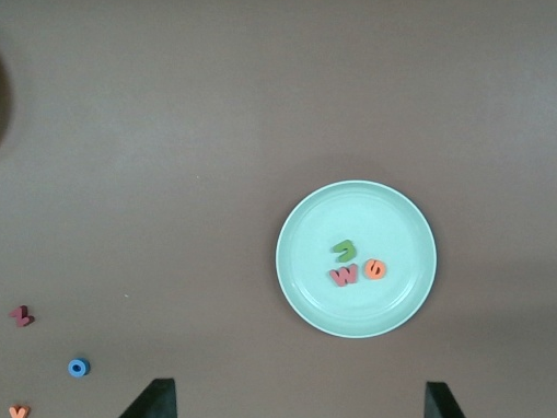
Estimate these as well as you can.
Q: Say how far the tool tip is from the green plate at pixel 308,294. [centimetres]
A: 38.4 centimetres
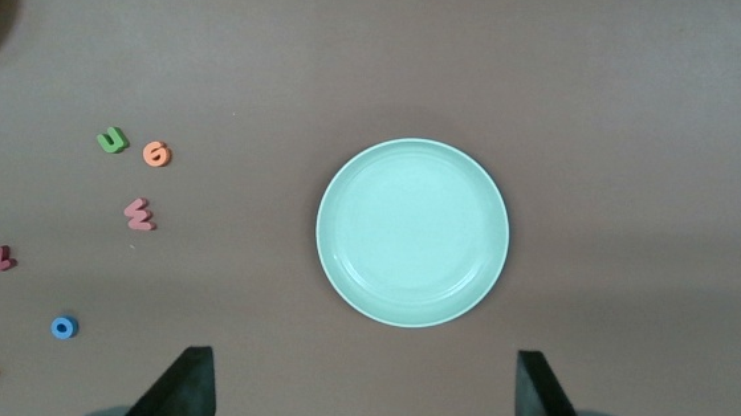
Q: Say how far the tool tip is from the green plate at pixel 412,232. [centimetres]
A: 38.2 centimetres
